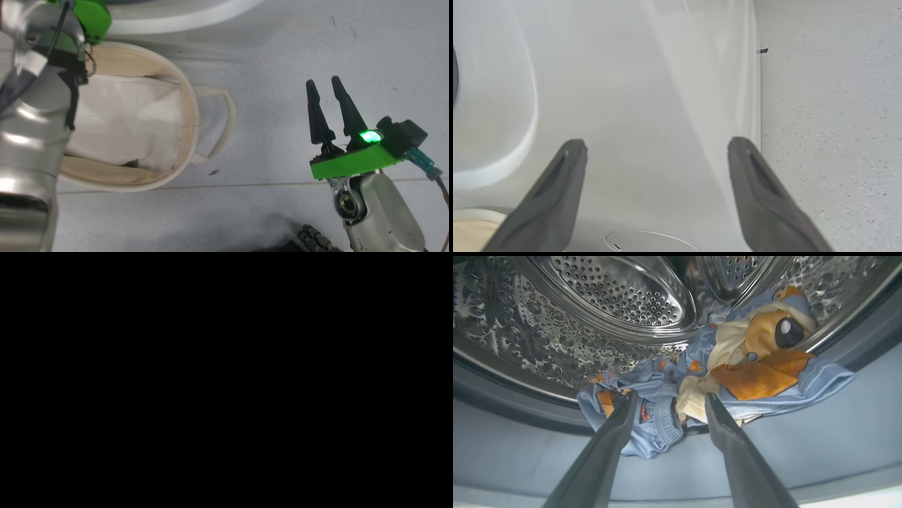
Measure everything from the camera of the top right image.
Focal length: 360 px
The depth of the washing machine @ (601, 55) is 18.9 cm.
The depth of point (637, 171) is 28.1 cm.
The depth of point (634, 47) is 18.2 cm.
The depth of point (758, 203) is 8.1 cm.
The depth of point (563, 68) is 20.1 cm.
